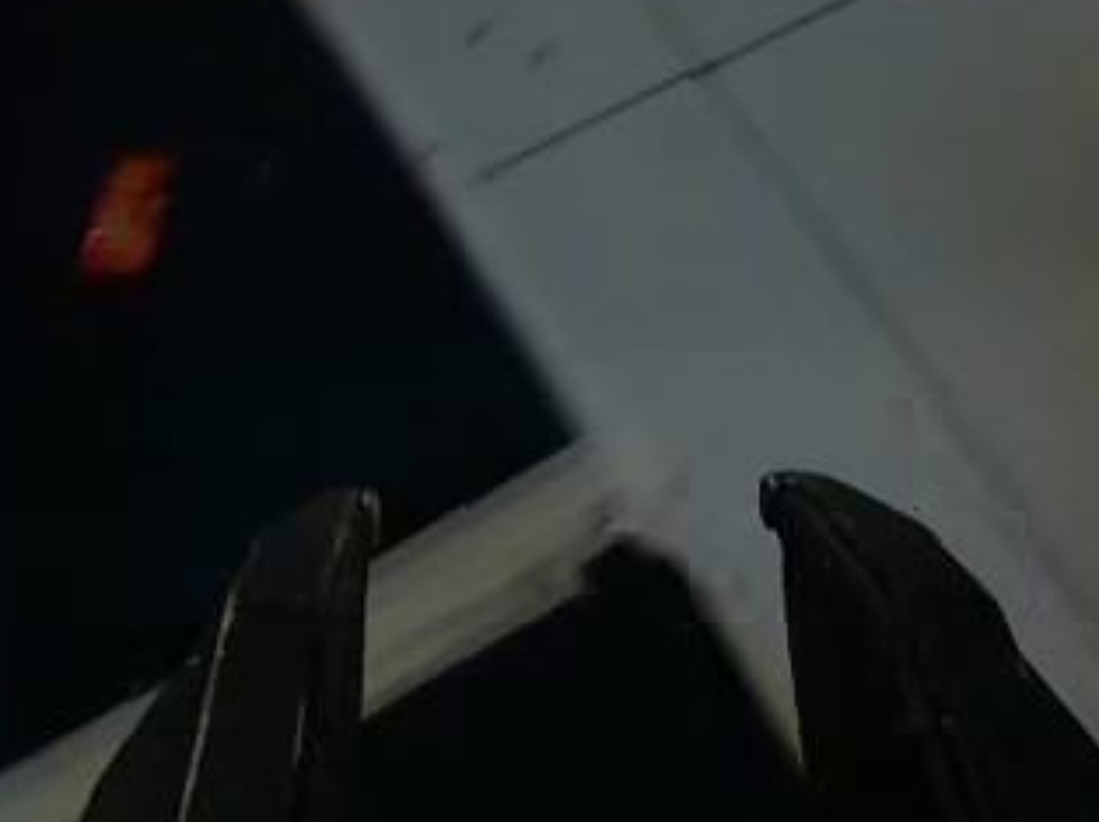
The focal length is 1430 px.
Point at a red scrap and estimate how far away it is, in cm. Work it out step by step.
Location: (127, 204)
Edges: (111, 281), (141, 155)
Apparent span = sqrt((141 - 111)^2 + (281 - 155)^2) = 130 px
True span: about 8.2 cm
Distance from the camera = focal length * true span / apparent span = 1430 * 8.2 / 130 = 90.2 cm
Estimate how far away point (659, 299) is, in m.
0.847
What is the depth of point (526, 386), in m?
0.833
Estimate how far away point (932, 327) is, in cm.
84.8
